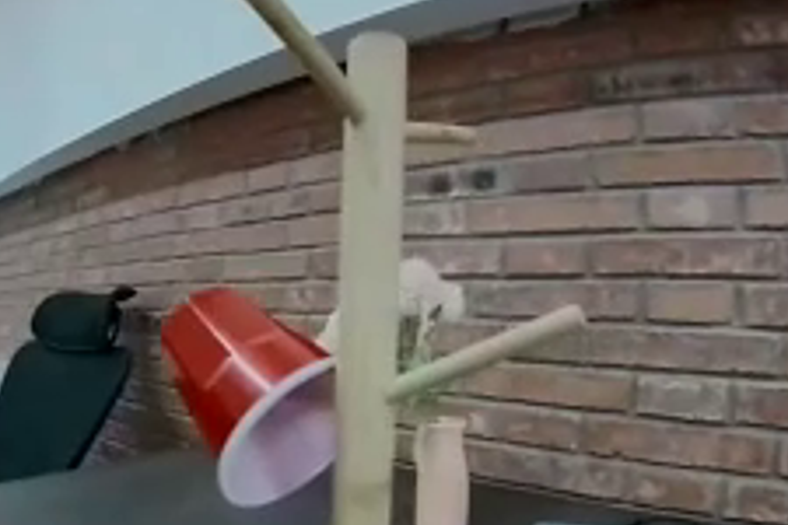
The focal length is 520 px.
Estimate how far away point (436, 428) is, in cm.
53.9
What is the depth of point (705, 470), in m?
0.576
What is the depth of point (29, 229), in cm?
171.5
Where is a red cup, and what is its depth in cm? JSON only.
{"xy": [253, 383], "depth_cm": 18.0}
